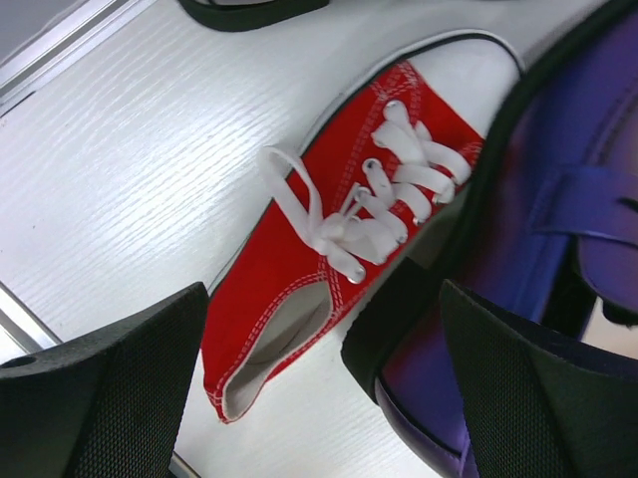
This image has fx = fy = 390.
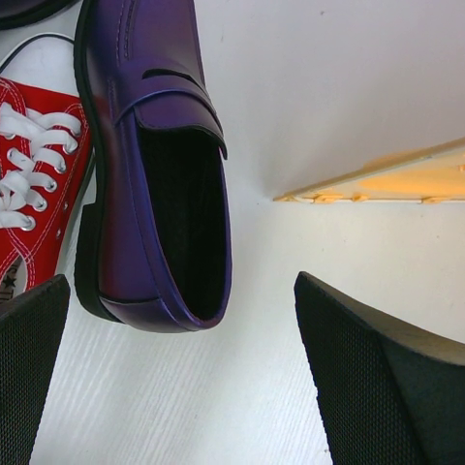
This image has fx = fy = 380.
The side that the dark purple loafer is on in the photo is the left.
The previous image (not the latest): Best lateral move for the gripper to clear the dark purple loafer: left.
